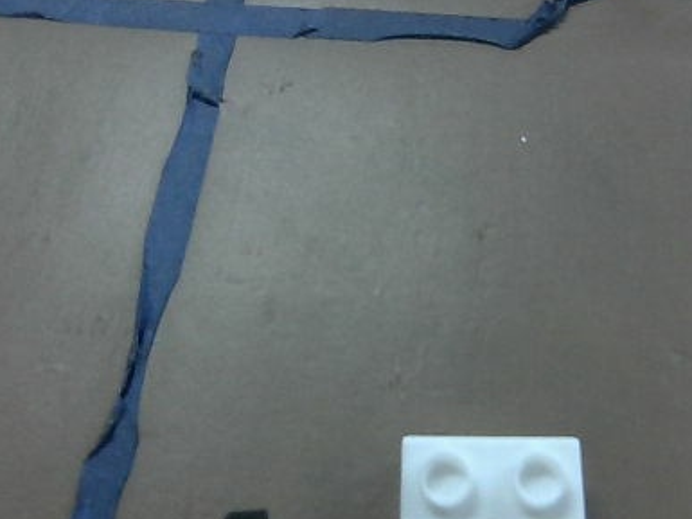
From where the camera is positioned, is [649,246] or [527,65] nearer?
[649,246]

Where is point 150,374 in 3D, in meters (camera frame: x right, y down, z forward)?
(-0.041, 0.024, 0.181)

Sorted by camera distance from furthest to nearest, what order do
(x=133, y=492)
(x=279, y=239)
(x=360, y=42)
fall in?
(x=360, y=42), (x=279, y=239), (x=133, y=492)

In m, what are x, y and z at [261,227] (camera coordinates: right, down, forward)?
(-0.019, -0.007, 0.193)

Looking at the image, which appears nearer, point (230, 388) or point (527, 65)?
point (230, 388)

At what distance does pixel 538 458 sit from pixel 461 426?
0.028 metres

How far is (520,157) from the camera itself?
7.66 inches

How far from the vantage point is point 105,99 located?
0.696 ft

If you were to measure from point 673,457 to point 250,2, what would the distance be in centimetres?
15.1

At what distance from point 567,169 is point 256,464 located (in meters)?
0.096

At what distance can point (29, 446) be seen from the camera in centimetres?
17.7

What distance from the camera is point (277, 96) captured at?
0.208m

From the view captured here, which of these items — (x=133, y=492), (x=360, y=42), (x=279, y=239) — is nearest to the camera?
(x=133, y=492)

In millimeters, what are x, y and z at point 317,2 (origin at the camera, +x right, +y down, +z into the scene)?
(-7, -67, 219)

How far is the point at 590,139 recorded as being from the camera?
19.5cm

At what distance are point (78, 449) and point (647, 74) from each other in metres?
0.156

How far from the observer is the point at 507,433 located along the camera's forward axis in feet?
0.553

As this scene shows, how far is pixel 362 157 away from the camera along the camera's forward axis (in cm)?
19.9

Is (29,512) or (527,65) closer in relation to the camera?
(29,512)

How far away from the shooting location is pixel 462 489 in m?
0.144

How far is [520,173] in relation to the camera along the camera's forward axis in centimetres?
19.3

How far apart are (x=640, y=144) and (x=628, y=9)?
1.62 inches

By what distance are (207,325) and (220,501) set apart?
0.037m
